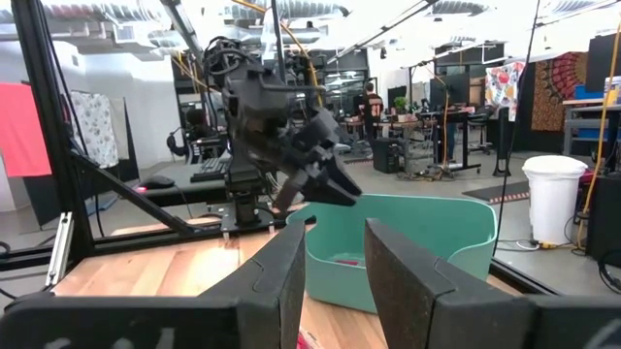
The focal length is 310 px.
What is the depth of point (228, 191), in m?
0.744
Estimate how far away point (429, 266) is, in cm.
6.9
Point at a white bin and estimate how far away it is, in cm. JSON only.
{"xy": [553, 171], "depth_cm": 213.3}
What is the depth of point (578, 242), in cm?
217.3
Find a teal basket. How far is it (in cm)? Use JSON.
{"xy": [449, 224], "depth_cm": 52.4}
